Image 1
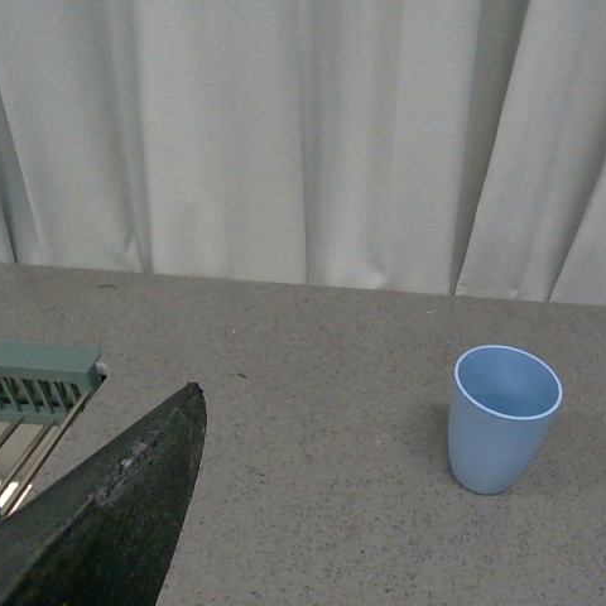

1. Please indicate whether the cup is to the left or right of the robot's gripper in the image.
right
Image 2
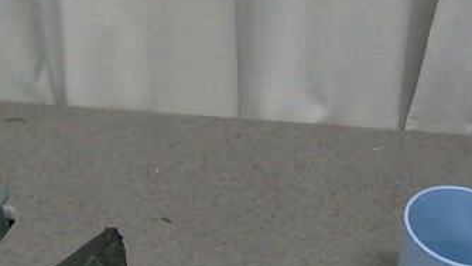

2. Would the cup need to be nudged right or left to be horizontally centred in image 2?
left
